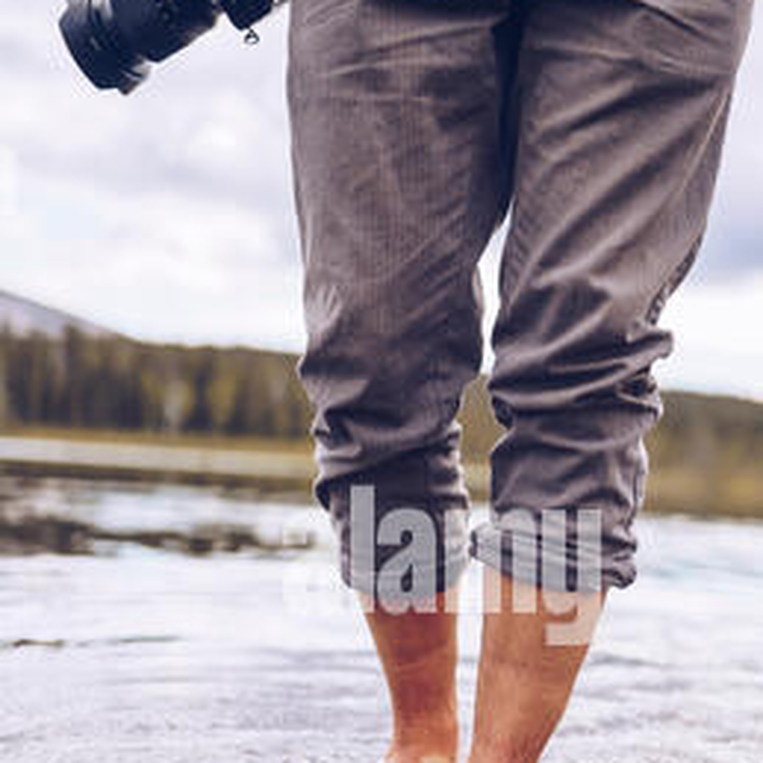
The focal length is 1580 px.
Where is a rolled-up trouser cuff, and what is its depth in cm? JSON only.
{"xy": [552, 552], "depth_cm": 133.5}
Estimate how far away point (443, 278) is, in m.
1.390
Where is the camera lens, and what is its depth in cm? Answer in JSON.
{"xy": [136, 25], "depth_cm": 158.8}
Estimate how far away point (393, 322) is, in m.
1.381
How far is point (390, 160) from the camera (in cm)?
134.5
